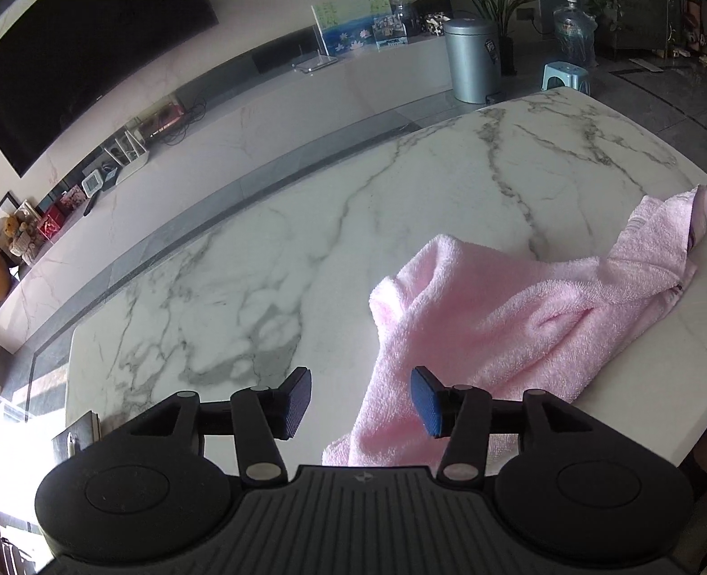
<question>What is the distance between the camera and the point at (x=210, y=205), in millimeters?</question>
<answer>1239</answer>
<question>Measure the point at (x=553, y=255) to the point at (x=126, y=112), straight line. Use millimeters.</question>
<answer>1551</answer>
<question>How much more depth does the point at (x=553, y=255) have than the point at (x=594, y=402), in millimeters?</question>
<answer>101</answer>
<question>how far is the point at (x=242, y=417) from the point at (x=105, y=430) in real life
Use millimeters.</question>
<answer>379</answer>
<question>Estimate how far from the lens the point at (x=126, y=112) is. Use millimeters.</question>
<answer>1036</answer>
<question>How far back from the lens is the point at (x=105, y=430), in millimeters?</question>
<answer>302</answer>
